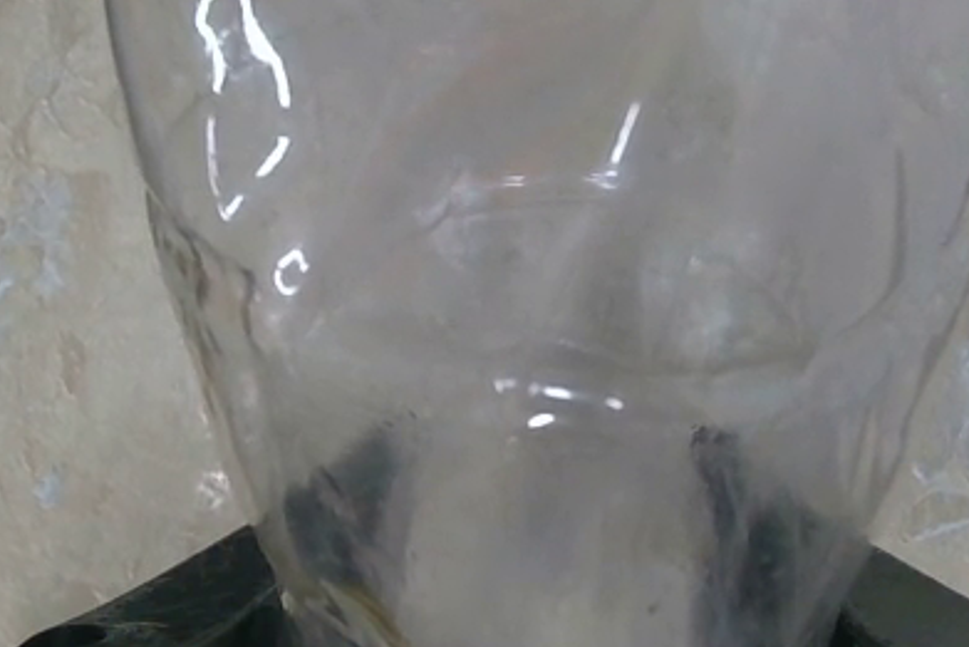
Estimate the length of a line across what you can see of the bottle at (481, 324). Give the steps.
Real size ≈ 18.0 cm
Edge pixels: (184, 324), (947, 324)
Apparent size = 947 - 184 = 763 px
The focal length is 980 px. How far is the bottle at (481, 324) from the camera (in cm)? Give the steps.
Depth = focal length × real size / apparent size = 980 × 18.0 / 763 = 23.1 cm
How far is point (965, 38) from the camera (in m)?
0.219
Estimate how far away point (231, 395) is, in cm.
23.3
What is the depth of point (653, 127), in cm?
22.4
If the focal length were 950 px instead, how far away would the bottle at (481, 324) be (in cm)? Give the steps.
Depth = focal length × real size / apparent size = 950 × 18.0 / 763 = 22.4 cm
